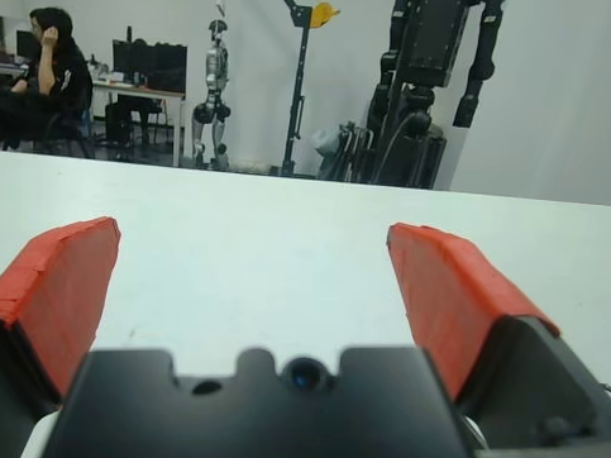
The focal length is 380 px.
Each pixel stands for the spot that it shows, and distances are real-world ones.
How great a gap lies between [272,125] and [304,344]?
322.4 centimetres

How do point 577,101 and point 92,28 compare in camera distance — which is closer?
point 577,101

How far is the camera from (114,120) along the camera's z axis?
11.297 feet

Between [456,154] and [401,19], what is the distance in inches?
39.17

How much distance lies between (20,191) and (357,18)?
128.26 inches

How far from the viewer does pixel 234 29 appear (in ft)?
10.21

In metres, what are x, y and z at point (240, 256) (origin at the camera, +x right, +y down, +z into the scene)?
(-0.066, 0.028, 0.383)

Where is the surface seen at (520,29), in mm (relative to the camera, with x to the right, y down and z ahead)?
(1266, -1177, 2547)

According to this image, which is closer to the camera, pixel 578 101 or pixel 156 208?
pixel 156 208

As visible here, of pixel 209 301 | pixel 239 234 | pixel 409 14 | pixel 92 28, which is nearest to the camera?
pixel 209 301

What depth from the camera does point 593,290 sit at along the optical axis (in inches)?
19.02

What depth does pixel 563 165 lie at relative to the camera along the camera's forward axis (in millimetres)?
2772

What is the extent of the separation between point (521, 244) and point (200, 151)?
2.86 m

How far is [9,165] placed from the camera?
1.843ft

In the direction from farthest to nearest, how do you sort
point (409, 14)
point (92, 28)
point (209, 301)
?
point (92, 28) → point (409, 14) → point (209, 301)

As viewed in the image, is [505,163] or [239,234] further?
[505,163]

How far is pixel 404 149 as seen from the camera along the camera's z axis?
247.7cm

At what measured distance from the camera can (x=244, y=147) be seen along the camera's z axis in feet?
11.04

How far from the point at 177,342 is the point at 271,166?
324.1 centimetres

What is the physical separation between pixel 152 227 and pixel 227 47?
3128mm

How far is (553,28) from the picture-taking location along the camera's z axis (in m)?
2.54

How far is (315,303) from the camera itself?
1.048 feet

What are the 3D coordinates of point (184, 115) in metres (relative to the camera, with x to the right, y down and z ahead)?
(-1.059, -0.986, 3.313)
